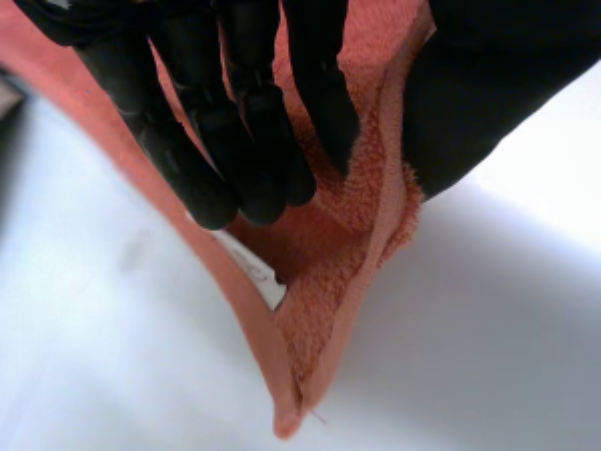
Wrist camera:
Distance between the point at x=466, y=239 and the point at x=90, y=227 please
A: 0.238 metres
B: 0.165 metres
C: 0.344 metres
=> A
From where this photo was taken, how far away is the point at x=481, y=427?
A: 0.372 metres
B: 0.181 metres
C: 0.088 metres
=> B
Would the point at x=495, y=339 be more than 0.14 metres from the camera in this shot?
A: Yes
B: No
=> A
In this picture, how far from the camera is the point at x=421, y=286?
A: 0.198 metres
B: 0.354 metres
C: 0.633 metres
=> A
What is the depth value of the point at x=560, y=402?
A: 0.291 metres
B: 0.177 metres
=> B
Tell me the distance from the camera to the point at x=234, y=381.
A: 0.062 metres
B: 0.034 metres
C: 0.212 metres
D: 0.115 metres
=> C
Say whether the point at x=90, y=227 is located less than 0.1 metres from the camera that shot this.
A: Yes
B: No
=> B
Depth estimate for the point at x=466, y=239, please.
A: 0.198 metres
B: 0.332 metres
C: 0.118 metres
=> A
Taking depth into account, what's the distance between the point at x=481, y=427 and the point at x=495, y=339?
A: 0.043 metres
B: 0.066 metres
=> A
